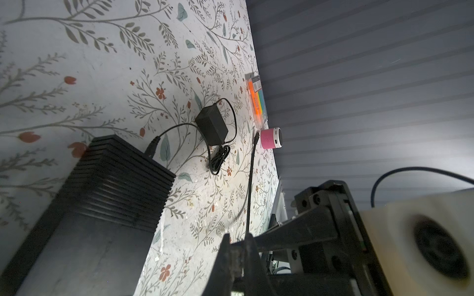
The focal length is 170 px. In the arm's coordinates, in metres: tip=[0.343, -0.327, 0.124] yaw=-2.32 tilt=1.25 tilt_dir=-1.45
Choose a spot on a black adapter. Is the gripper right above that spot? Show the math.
Black adapter: at (211, 125)
Where the gripper would land: (140, 236)
Error right in the image ≈ 0.084 m
Error up in the image ≈ 0.127 m
Image right, in the arm's axes = (cos(yaw), sin(yaw)) = (cos(-2.32), sin(-2.32)) = (-0.681, -0.732)
Image up, in the arm's axes = (-sin(yaw), cos(yaw)) = (0.732, -0.681)
Move = error right × image right + error up × image up = 0.084 × (-0.681, -0.732) + 0.127 × (0.732, -0.681) = (0.036, -0.148) m
New position = tip + move = (0.343, -0.327) + (0.036, -0.148) = (0.379, -0.475) m
Distance to move = √(0.036² + (-0.148)²) = 0.152 m
Lined up (within 0.02 m)? 0.152 ≥ 0.02, so no
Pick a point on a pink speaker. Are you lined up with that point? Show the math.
Pink speaker: at (271, 138)
Where the gripper would land: (140, 236)
Error right in the image ≈ 0.382 m
Error up in the image ≈ 0.218 m
Image right, in the arm's axes = (cos(yaw), sin(yaw)) = (cos(-2.32), sin(-2.32)) = (-0.681, -0.732)
Image up, in the arm's axes = (-sin(yaw), cos(yaw)) = (0.732, -0.681)
Move = error right × image right + error up × image up = 0.382 × (-0.681, -0.732) + 0.218 × (0.732, -0.681) = (-0.101, -0.428) m
New position = tip + move = (0.343, -0.327) + (-0.101, -0.428) = (0.242, -0.755) m
Distance to move = √((-0.101)² + (-0.428)²) = 0.440 m
Lined up (within 0.02 m)? 0.440 ≥ 0.02, so no
